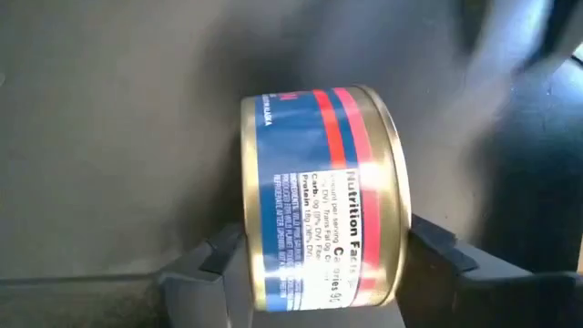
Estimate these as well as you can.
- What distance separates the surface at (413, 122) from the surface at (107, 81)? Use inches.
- About 6.7 in, straight-line.
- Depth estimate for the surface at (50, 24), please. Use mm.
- About 135 mm from the camera.
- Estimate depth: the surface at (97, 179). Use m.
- Maybe 0.134 m.
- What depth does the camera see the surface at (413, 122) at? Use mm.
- That's 185 mm.
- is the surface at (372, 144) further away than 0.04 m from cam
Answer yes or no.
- yes
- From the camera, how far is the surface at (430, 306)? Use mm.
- The surface at (430, 306) sits about 70 mm away.
